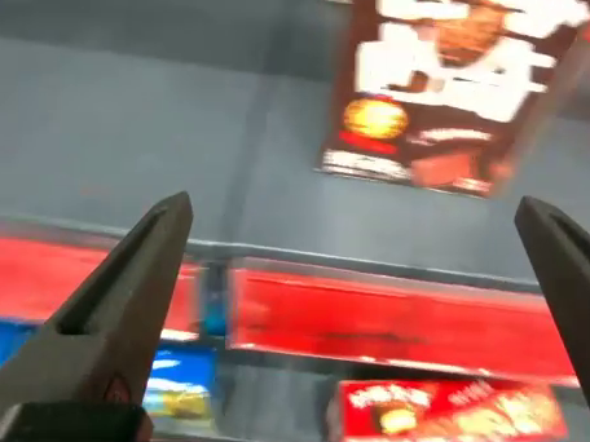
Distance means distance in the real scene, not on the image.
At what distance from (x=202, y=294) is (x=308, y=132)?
0.379ft

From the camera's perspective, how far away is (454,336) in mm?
222

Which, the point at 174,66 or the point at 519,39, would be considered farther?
the point at 174,66

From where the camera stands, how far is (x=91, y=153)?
23.8 centimetres

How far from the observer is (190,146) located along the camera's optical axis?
0.807 ft

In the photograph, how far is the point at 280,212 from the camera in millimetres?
225

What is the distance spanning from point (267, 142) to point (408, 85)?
0.091 metres

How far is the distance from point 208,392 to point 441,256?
37.6cm

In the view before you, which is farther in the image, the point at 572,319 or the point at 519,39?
the point at 519,39

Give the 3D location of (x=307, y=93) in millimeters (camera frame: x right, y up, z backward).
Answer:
(9, 85, -281)

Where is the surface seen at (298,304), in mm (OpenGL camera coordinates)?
(2, -43, -219)

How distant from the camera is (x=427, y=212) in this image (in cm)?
23.4

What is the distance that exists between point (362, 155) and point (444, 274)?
78mm

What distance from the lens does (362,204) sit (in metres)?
0.234

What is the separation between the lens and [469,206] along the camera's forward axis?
0.239 meters

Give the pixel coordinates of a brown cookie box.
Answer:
[458,93]

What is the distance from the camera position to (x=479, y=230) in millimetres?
229

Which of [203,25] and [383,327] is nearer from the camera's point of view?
[383,327]
